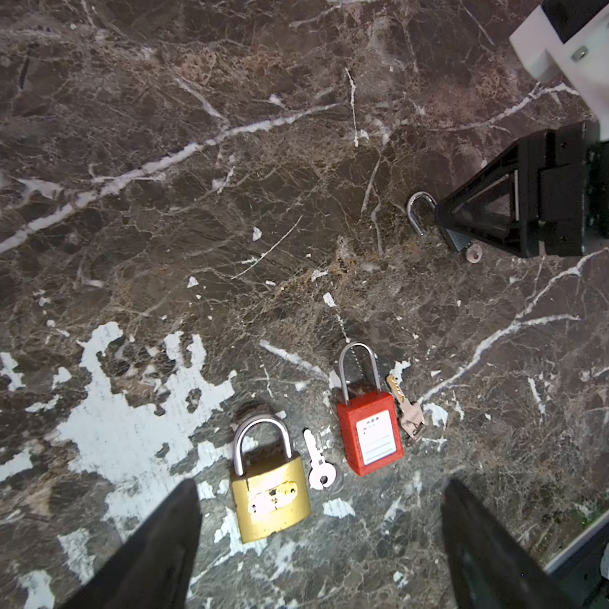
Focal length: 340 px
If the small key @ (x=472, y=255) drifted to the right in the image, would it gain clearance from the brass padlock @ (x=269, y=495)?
Yes.

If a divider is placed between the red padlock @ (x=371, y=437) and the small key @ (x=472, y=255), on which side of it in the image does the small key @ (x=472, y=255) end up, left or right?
Right.

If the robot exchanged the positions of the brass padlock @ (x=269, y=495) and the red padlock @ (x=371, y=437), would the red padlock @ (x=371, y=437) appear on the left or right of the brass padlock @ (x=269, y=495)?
Left.

